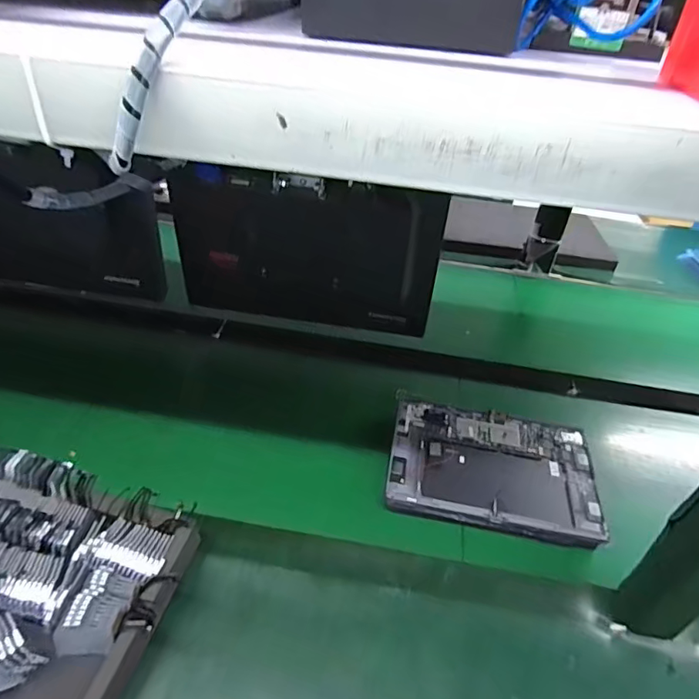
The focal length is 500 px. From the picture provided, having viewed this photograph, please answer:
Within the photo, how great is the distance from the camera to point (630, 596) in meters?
0.502

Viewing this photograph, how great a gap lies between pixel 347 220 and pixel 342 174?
345 millimetres

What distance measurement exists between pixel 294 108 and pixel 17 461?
1.640ft

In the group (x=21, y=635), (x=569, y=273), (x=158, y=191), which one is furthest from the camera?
(x=569, y=273)

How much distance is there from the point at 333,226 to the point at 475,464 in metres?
0.352

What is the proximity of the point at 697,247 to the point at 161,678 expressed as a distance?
1.377 meters

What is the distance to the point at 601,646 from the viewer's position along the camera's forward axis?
1.622ft

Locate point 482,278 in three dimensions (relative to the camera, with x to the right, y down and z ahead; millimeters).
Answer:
(275, -148, 1013)

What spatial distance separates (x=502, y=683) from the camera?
0.472m

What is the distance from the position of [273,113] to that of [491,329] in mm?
694

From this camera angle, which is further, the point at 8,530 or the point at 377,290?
the point at 377,290

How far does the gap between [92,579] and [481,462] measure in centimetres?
43.7

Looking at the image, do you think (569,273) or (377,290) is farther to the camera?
(569,273)

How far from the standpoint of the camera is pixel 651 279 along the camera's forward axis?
1.048 metres

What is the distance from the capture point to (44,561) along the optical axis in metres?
0.483

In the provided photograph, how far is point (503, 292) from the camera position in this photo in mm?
981

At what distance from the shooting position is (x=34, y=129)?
30.7 centimetres

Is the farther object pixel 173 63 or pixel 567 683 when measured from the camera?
pixel 567 683

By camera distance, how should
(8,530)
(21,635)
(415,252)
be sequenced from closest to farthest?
(21,635) → (8,530) → (415,252)

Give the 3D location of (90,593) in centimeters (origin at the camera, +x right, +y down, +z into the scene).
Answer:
(-23.2, 21.8, 46.4)

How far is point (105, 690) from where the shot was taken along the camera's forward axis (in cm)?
42.2

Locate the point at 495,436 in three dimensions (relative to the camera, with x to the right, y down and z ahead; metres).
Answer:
(0.195, 0.114, 0.664)

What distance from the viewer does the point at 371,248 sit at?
642 mm
